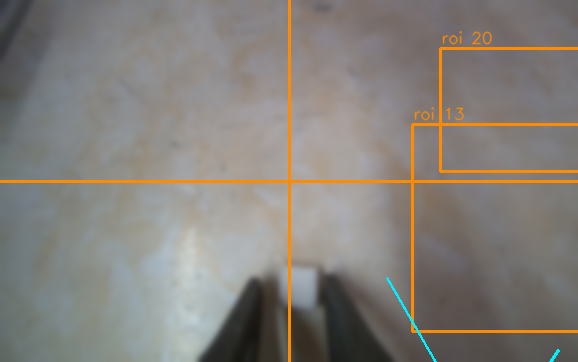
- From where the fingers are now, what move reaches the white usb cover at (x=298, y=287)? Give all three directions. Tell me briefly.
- About 3 mm right, 1 mm up and 3 mm forward.
